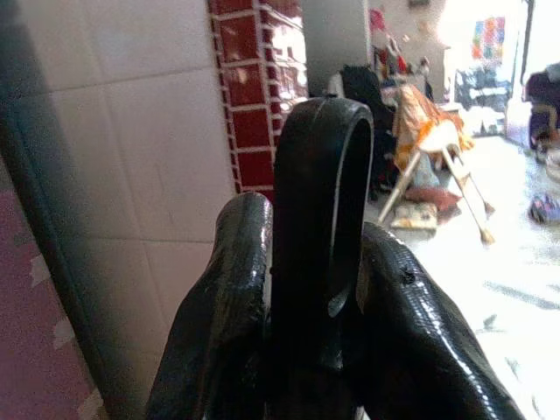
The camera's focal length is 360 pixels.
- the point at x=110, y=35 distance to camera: 447 mm
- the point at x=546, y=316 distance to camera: 1310 mm
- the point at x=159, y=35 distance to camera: 428 mm
